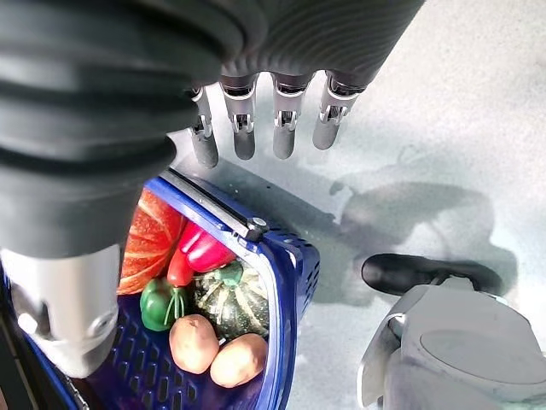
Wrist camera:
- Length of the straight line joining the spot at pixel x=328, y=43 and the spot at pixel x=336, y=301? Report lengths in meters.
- ~0.602 m
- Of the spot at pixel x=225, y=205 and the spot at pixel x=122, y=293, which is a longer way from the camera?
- the spot at pixel x=122, y=293
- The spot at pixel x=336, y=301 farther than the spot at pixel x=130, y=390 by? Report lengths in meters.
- ~0.236 m
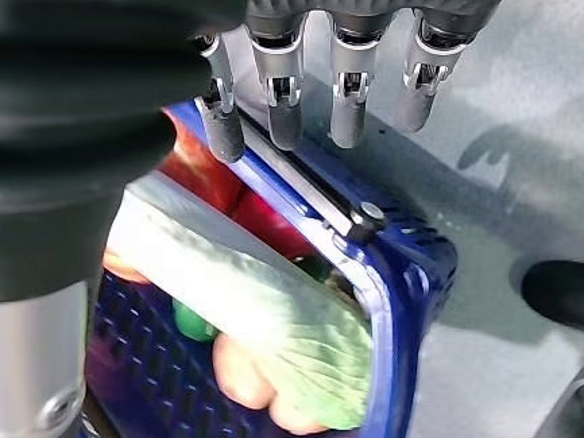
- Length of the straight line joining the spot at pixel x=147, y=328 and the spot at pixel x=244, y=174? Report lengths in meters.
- ~0.306 m
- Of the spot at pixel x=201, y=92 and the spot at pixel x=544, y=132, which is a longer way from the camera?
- the spot at pixel x=544, y=132
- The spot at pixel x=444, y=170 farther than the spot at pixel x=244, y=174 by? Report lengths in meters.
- ~0.326 m
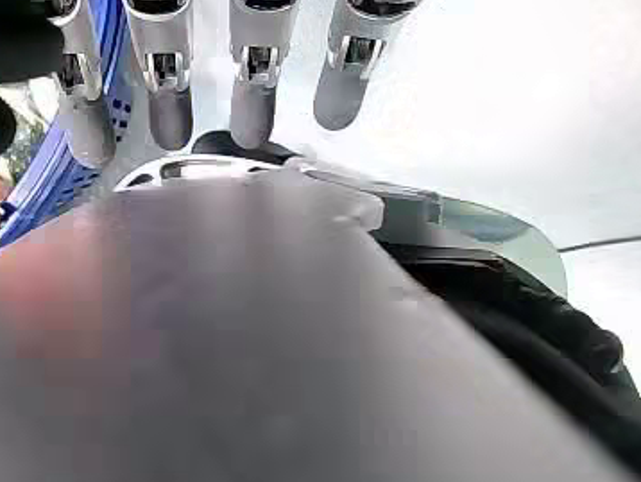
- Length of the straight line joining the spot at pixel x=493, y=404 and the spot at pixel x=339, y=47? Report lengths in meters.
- ~0.119 m
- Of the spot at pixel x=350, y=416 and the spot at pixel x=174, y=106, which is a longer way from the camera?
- the spot at pixel x=174, y=106
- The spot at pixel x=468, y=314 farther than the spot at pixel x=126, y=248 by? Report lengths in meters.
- ~0.057 m
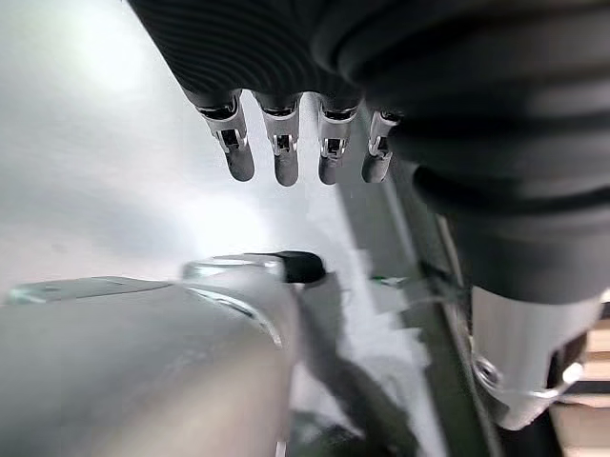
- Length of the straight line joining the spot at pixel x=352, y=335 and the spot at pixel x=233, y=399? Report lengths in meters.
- ~0.607 m
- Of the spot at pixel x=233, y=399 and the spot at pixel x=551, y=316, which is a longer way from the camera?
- the spot at pixel x=233, y=399
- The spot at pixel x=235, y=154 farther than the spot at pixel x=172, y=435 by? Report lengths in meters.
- ~0.082 m
